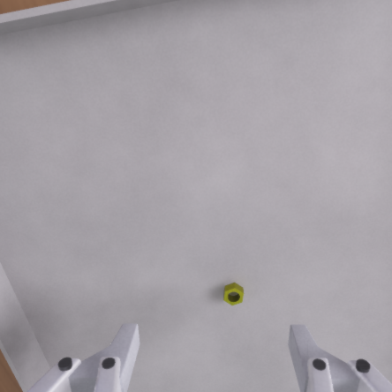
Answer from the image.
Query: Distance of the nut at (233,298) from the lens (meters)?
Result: 0.171m from the camera.
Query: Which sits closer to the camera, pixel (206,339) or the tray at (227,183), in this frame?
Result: Looks like the tray at (227,183).
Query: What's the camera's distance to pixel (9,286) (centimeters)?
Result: Pixel (9,286) sits about 17.8cm away.
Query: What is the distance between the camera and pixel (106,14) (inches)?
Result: Approximately 5.1in.
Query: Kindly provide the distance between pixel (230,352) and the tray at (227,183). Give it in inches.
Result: They're about 4.0in apart.
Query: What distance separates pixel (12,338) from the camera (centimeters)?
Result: That's 17.4cm.
